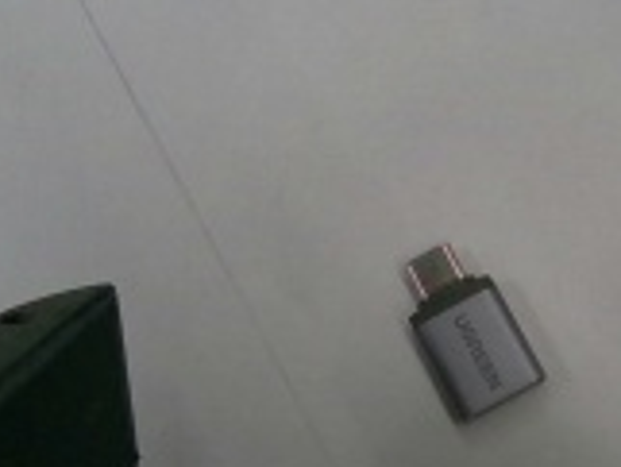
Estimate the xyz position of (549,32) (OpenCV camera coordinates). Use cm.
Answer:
(4.1, -3.5, 14.1)

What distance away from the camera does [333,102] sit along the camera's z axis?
149 mm

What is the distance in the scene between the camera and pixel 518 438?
0.125m

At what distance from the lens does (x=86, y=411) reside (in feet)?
0.284

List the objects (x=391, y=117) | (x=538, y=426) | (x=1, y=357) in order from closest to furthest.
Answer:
1. (x=1, y=357)
2. (x=538, y=426)
3. (x=391, y=117)

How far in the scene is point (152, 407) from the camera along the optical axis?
0.468 ft

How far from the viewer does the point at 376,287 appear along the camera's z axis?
0.451 feet

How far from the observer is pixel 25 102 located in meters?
0.166

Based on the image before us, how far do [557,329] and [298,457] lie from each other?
4.6 centimetres

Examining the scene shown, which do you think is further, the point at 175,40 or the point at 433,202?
the point at 175,40

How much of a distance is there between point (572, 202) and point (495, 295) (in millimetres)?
22

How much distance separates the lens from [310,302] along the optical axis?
0.140 metres

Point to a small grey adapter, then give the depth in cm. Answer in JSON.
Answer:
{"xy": [476, 341], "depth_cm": 12.4}

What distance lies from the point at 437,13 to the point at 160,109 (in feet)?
0.171

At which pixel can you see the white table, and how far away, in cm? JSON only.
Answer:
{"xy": [283, 44], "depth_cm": 15.4}

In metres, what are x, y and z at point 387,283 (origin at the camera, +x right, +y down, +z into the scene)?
(0.013, 0.008, 0.137)

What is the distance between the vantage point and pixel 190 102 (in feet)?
0.513

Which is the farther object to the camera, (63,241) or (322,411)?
(63,241)

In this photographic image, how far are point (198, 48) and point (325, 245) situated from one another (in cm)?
4.5
